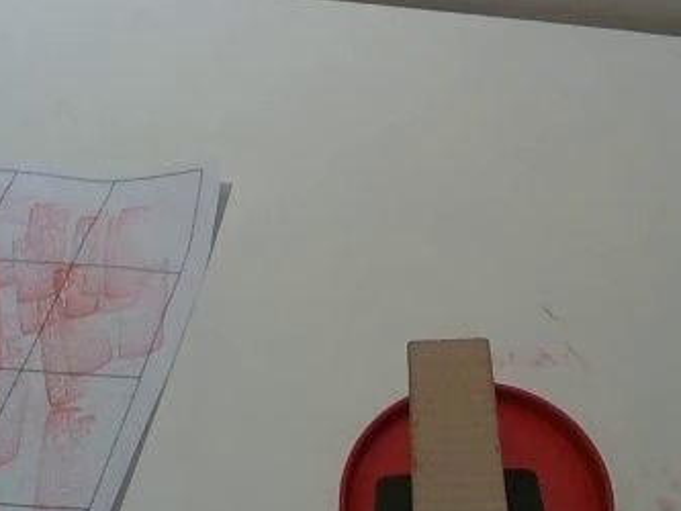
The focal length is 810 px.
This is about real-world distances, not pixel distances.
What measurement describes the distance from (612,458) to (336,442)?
0.244 feet

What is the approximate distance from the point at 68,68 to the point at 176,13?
5.0 cm

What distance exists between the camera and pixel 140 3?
349 mm

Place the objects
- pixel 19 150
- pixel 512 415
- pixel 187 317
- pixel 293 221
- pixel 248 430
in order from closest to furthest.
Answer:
pixel 512 415 → pixel 248 430 → pixel 187 317 → pixel 293 221 → pixel 19 150

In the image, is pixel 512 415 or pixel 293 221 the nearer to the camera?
pixel 512 415

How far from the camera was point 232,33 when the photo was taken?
1.083 feet

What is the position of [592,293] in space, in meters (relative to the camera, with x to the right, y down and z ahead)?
(0.078, 0.012, 0.242)

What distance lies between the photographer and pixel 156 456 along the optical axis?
21.8cm

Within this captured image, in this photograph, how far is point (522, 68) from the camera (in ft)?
1.011

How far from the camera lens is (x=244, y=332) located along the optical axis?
9.54 inches

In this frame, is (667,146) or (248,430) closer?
(248,430)

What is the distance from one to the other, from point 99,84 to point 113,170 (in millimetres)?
46

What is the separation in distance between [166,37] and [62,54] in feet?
0.129

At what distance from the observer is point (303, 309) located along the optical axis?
246mm

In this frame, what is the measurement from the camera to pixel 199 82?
312mm

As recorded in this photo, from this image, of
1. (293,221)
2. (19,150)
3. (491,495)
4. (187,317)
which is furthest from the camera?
(19,150)

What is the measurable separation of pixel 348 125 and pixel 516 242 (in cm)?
7.7

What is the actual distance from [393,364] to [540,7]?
0.614 ft

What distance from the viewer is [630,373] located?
224mm

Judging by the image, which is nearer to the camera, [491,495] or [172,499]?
[491,495]

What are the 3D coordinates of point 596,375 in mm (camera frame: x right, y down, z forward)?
(73, 34, 224)

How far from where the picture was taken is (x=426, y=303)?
24.4 cm

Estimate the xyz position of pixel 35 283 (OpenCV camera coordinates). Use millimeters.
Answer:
(-92, 9, 257)
